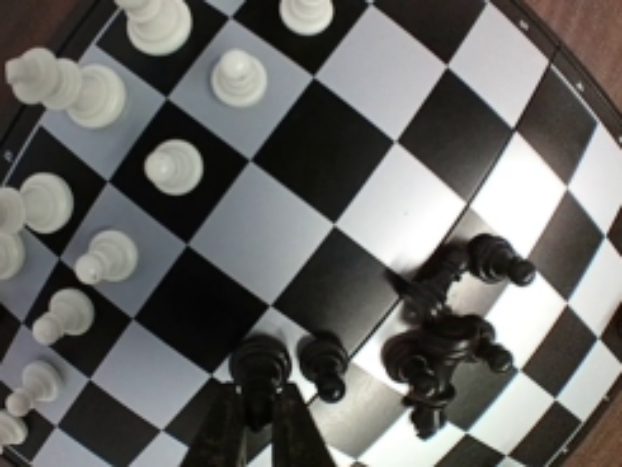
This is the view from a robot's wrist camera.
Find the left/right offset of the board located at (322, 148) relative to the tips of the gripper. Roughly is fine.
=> 2 centimeters to the right
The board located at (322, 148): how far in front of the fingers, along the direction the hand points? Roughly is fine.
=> 5 centimeters
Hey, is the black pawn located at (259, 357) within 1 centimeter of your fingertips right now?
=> no
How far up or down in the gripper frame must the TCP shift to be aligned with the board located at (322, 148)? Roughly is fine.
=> 5 centimeters up
